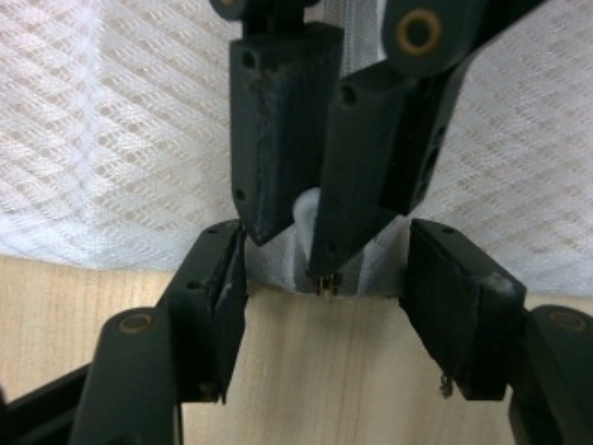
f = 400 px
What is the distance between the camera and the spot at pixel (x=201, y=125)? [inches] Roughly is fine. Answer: About 4 in
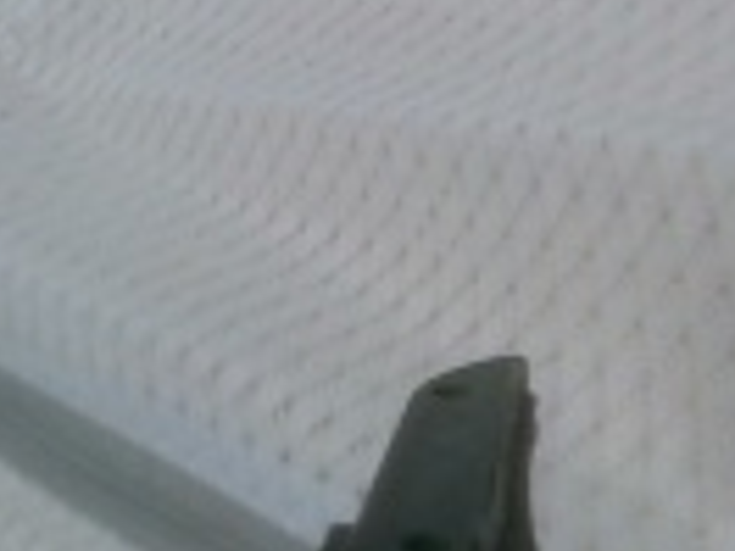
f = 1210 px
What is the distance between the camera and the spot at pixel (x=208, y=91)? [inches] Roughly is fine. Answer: About 9 in
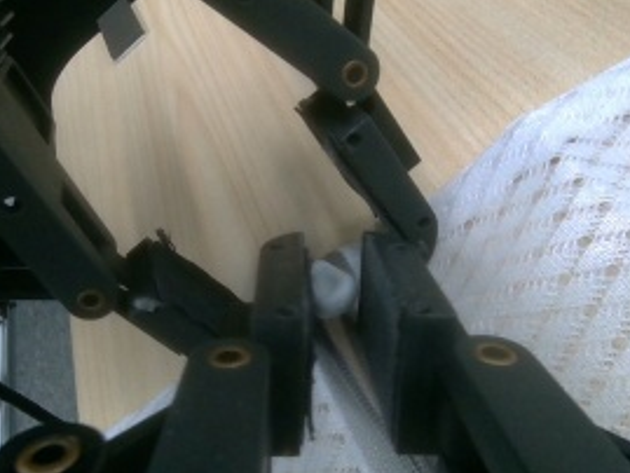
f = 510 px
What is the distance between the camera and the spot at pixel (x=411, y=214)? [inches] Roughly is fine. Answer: About 4 in
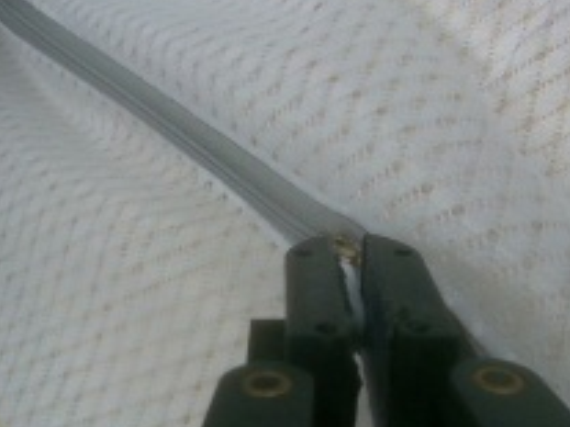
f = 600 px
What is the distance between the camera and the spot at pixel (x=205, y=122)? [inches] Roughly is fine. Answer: About 7 in
